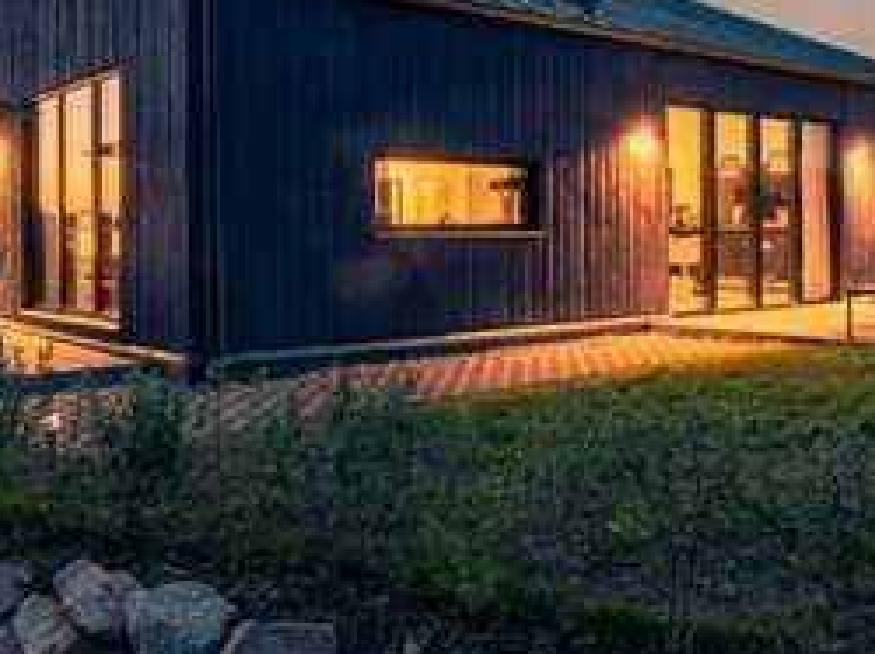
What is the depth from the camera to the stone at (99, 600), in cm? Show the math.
Opposite edges: (51, 583), (127, 607)
Physical span across the line of sight ≈ 22.9 cm
Apparent span = √((127 − 51)² + (607 − 583)²) = 80 px
Focal length ≈ 980 px
Depth = focal length × physical span / apparent span = 980 × 22.9 / 80 = 280.5 cm
